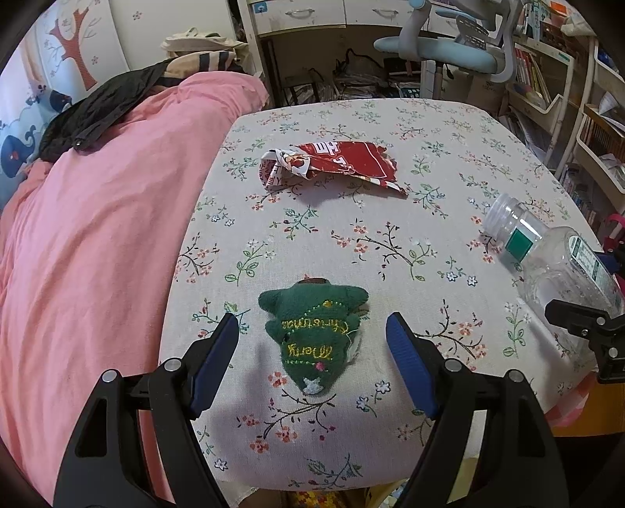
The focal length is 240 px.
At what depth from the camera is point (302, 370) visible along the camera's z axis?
11.3 centimetres

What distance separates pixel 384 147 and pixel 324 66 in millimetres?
1508

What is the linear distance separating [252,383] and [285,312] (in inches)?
2.01

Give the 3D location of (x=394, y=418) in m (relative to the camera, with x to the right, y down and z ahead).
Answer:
(0.047, 0.093, 0.107)

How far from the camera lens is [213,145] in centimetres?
32.0

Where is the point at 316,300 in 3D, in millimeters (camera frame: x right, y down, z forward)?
(3, 26, 133)

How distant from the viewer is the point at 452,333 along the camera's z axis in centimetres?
13.3

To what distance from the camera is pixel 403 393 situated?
11.6cm

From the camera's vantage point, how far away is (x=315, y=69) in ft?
4.158

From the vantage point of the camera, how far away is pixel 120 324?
0.442 feet

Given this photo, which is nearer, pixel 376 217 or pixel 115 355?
pixel 115 355

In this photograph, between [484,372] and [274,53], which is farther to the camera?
[274,53]

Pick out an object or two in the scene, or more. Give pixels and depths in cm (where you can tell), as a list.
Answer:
- small green felt tree toy (312, 336): 12.0 cm
- torn red snack wrapper (332, 164): 20.8 cm
- pink cover (97, 235)

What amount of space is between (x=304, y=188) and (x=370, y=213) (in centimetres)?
7.1

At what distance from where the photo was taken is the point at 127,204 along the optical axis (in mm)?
194

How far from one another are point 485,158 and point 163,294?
15.74 inches

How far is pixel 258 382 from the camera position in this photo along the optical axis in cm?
13.0

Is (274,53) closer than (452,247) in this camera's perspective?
No
